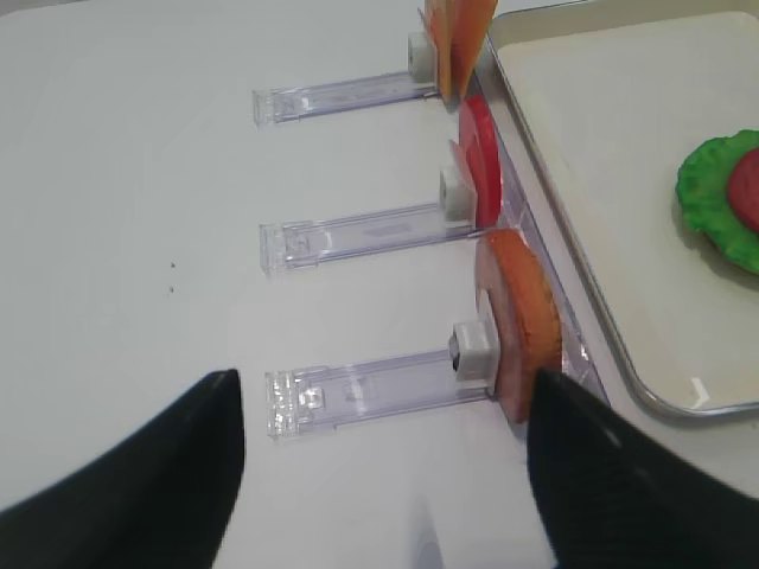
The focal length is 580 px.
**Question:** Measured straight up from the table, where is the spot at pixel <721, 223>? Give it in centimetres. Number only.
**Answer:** 1.9

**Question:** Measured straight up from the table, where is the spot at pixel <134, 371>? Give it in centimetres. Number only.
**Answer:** 0.0

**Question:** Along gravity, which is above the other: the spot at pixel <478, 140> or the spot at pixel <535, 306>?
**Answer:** spot at pixel <535, 306>

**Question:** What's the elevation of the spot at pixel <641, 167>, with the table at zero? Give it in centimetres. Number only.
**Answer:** 0.0

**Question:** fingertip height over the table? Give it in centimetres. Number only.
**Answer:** 20.0

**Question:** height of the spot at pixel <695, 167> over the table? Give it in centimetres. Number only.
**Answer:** 2.0

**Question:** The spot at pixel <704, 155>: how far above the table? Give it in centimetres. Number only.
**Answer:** 2.0

